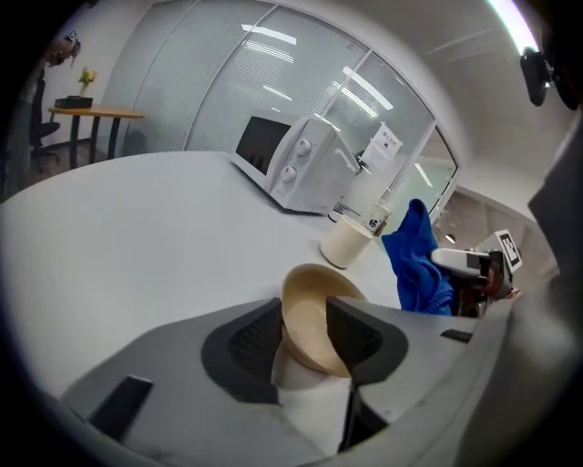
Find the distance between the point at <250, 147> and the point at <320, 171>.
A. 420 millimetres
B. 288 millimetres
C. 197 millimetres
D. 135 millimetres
B
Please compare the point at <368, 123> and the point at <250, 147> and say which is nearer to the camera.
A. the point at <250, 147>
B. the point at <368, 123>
A
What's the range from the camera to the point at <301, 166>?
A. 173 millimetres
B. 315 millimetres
B
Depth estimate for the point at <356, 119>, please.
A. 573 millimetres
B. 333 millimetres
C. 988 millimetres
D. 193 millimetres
C
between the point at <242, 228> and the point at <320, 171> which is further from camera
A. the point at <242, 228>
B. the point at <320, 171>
B
